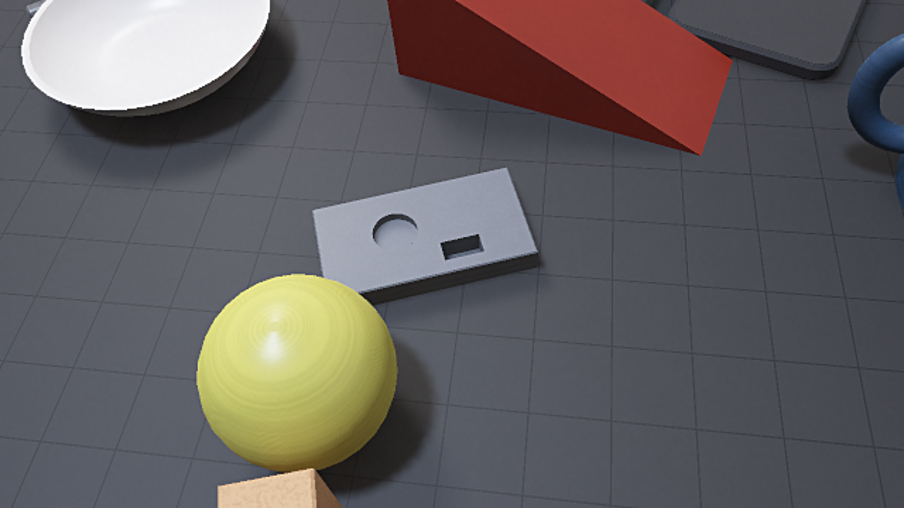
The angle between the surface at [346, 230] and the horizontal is 0 deg.
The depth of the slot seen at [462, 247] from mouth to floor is 1 cm.
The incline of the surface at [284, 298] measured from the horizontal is 21 deg.
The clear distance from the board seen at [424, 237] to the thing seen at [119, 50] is 7 cm.
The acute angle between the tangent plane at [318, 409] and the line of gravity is 40 deg.
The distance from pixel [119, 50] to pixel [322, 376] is 23 cm.
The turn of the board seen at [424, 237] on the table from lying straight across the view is 13 deg.
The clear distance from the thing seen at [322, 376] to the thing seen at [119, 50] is 11 cm.
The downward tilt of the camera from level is 57 deg.
